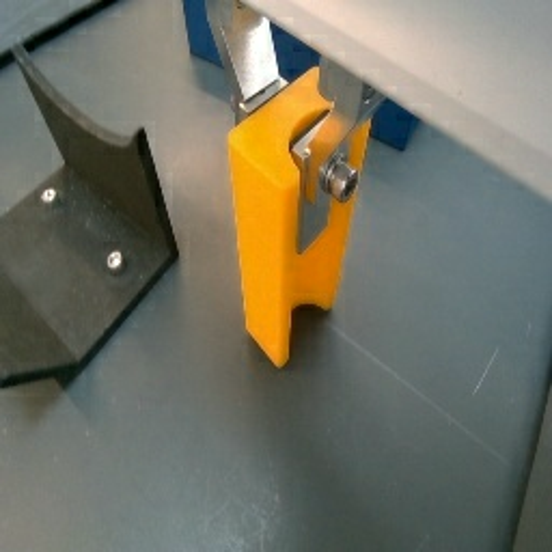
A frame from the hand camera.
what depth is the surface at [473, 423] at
That's 17.0 cm.
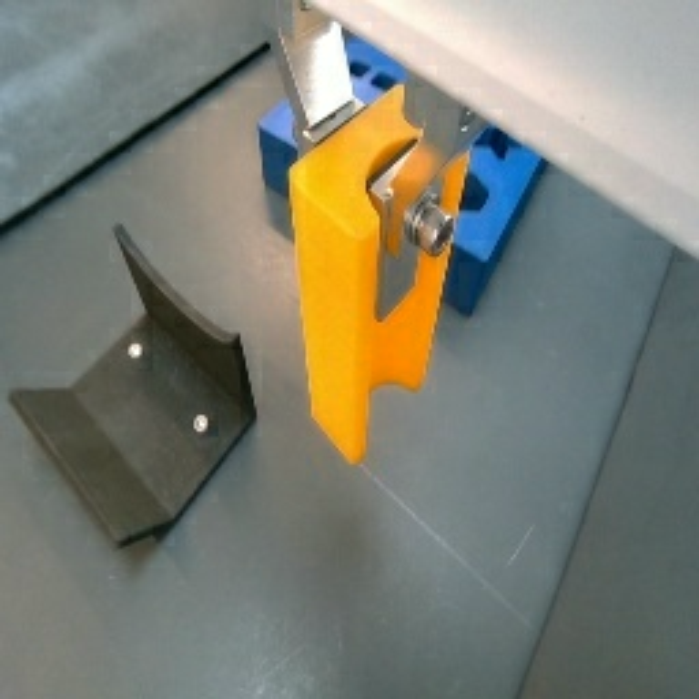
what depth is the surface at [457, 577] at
That's 26.3 cm.
